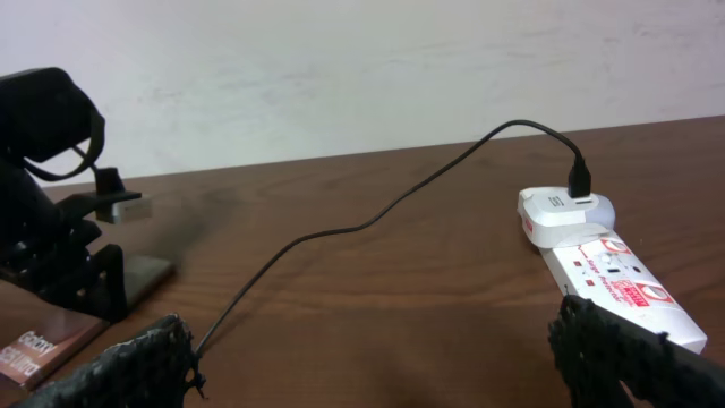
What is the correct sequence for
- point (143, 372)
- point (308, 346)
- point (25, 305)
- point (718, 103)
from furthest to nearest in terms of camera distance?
point (718, 103), point (25, 305), point (308, 346), point (143, 372)

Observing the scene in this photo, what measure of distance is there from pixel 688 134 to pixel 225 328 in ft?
2.095

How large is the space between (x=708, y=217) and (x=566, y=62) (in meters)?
0.279

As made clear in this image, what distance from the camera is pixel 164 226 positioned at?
517 mm

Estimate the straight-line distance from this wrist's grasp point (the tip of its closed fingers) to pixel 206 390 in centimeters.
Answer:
24.6

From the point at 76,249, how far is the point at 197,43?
37.5cm

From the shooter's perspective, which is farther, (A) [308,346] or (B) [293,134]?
(B) [293,134]

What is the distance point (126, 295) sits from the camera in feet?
1.250

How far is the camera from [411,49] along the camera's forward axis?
53.8 cm

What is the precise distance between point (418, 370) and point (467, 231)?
17.5cm

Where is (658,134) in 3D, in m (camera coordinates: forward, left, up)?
(0.518, -0.427, 0.096)

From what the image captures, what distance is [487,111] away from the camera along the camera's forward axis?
0.575 metres

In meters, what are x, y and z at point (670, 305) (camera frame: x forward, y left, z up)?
(0.250, -0.214, -0.071)

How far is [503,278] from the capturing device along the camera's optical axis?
1.089 feet

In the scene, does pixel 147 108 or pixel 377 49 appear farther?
pixel 147 108

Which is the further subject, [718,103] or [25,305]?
[718,103]

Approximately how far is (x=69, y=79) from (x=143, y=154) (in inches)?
14.91

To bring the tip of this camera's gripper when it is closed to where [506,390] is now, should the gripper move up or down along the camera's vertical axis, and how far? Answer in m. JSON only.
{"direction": "down", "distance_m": 0.092}

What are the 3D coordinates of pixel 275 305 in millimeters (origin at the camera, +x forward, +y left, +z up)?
(349, 79, -98)

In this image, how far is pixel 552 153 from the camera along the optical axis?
519 millimetres

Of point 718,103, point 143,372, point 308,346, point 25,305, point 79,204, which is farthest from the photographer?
point 718,103

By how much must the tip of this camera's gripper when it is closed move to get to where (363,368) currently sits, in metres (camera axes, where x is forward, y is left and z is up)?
(0.182, -0.003, -0.091)

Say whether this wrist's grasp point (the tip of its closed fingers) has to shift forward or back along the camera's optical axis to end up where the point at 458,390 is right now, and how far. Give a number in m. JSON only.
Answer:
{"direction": "forward", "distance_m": 0.156}

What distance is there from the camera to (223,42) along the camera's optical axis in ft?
1.822

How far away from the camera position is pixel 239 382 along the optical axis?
283 millimetres

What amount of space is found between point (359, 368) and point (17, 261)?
0.948ft

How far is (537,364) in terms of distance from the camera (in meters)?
0.257
